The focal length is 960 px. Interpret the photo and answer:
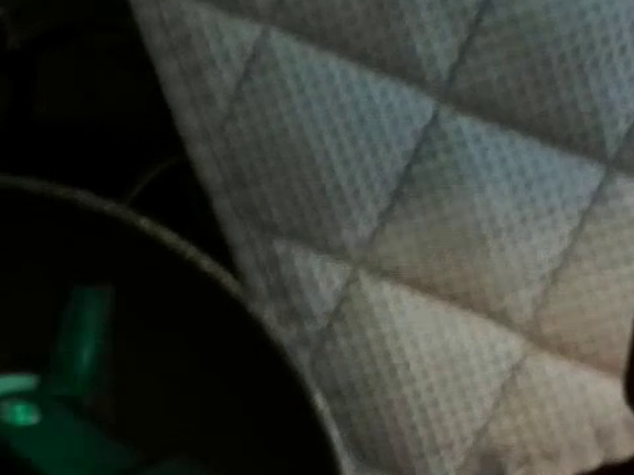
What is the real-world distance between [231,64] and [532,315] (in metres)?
0.108

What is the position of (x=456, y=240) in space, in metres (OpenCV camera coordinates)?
(0.037, 0.001, 0.271)

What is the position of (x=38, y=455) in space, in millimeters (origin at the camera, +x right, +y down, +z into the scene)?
(-30, 24, 103)

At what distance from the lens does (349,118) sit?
261 millimetres

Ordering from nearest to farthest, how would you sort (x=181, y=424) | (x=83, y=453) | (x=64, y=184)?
(x=83, y=453), (x=181, y=424), (x=64, y=184)

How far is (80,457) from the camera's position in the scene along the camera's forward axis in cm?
10.2

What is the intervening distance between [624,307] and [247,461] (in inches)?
4.39

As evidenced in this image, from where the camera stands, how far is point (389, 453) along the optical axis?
27.7 cm

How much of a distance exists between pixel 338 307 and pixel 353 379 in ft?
0.069

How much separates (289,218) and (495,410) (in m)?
0.079

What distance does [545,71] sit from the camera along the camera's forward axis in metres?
0.266

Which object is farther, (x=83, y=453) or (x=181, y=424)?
(x=181, y=424)

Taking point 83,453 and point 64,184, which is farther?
point 64,184

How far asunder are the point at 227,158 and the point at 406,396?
0.083m

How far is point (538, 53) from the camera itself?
0.265 meters

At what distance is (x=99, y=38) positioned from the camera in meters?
0.286

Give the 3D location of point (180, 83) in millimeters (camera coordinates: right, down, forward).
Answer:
(-37, -42, 258)

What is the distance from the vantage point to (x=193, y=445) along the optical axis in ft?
0.864

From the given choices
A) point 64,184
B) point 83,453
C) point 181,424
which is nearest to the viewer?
point 83,453

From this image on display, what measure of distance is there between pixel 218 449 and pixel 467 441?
0.232 ft

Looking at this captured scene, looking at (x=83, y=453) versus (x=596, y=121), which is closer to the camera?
(x=83, y=453)

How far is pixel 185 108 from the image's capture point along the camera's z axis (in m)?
0.259

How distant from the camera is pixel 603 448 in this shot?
0.285 m
